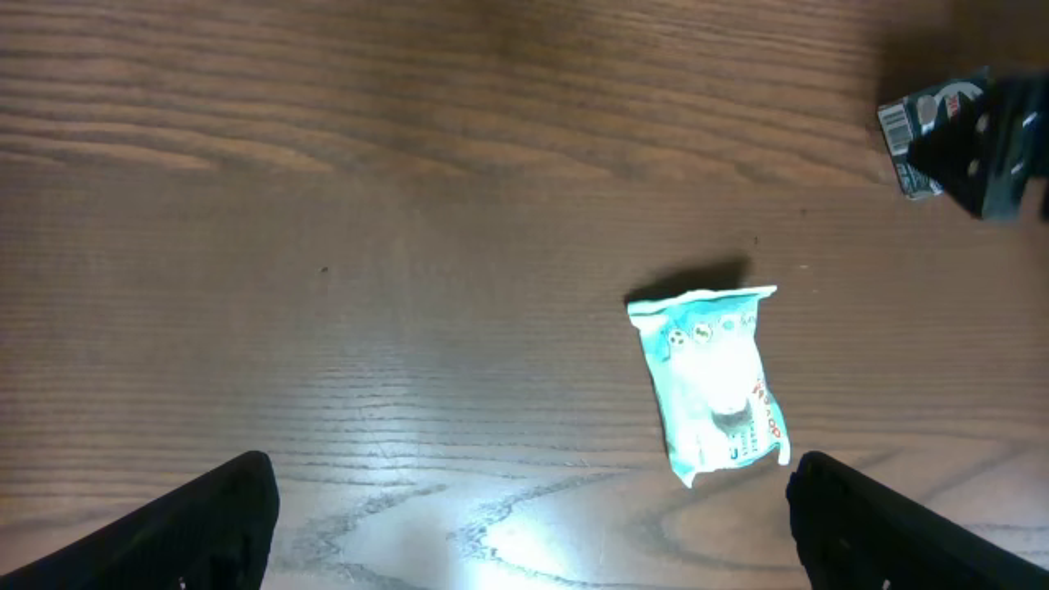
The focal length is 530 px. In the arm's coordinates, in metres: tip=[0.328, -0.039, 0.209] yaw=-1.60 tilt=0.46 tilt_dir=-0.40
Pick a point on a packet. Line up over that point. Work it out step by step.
Packet: at (718, 408)
Spot straight below the gripper: (460, 343)
Offset right in the image: about 0.153 m
Offset up in the image: about -0.040 m
Image right, in the arm's axes = (cos(yaw), sin(yaw)) = (cos(-1.60), sin(-1.60)) = (-0.029, -1.000)
Image up, in the arm's axes = (-sin(yaw), cos(yaw)) = (1.000, -0.029)
Move = offset right * image right + offset up * image up = 0.153 * (-0.029, -1.000) + (-0.040) * (1.000, -0.029) = (-0.044, -0.152) m
New position = tip + move = (0.328, -0.039) + (-0.044, -0.152) = (0.284, -0.191) m
Length of the move = sqrt((-0.044)^2 + (-0.152)^2) = 0.158 m
Lined up to begin with (within 0.02 m)? 0.158 >= 0.02, so no
